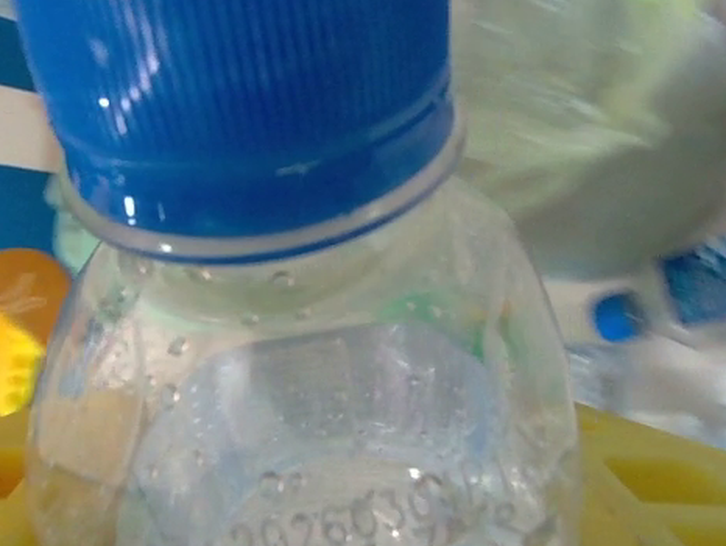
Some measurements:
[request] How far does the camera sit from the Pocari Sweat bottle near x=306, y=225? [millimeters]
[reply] 69 mm
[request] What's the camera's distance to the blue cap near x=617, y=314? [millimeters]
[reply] 366 mm
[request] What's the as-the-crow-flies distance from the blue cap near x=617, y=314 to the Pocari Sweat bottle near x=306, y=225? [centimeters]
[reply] 35 cm
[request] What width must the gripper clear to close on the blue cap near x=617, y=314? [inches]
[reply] 1 in
